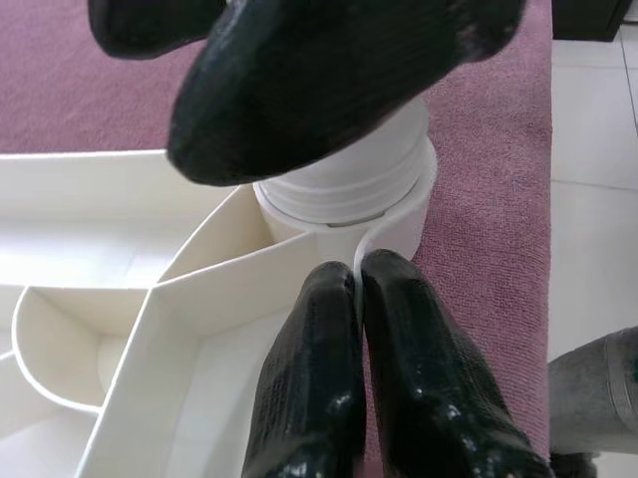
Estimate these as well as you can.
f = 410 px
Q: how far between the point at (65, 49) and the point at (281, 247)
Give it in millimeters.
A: It comes to 358 mm.
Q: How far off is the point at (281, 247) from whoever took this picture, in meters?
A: The point at (281, 247) sits about 0.14 m away.
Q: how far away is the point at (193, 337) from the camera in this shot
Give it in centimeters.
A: Around 17 cm.
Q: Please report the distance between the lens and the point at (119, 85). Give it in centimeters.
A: 31 cm from the camera.
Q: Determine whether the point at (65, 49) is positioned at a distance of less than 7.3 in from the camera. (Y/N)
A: N.
